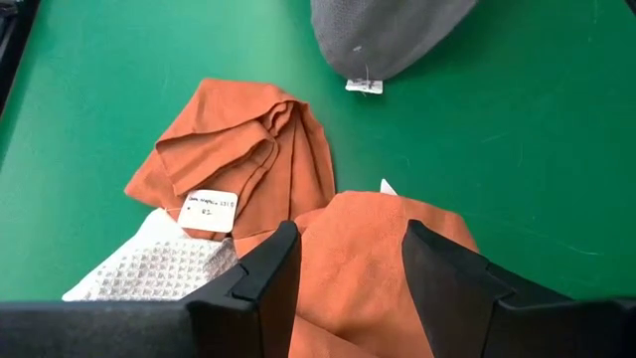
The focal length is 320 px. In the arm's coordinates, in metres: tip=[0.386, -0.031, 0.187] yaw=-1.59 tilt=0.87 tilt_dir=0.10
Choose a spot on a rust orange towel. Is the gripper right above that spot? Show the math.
Rust orange towel: at (368, 248)
Going straight down, the gripper lands at: (360, 287)
Offset right in the picture ≈ 0.007 m
Offset up in the picture ≈ 0.021 m
Picture right, in the arm's axes = (cos(yaw), sin(yaw)) = (cos(-1.59), sin(-1.59)) = (-0.019, -1.000)
Picture up, in the arm's axes = (-sin(yaw), cos(yaw)) = (1.000, -0.019)
Move = offset right × picture right + offset up × picture up = 0.007 × (-0.019, -1.000) + 0.021 × (1.000, -0.019) = (0.021, -0.007) m
New position = tip + move = (0.386, -0.031) + (0.021, -0.007) = (0.407, -0.038) m
Distance to move = √(0.021² + (-0.007)²) = 0.022 m
Lined up (within 0.02 m)? 0.022 ≥ 0.02, so no
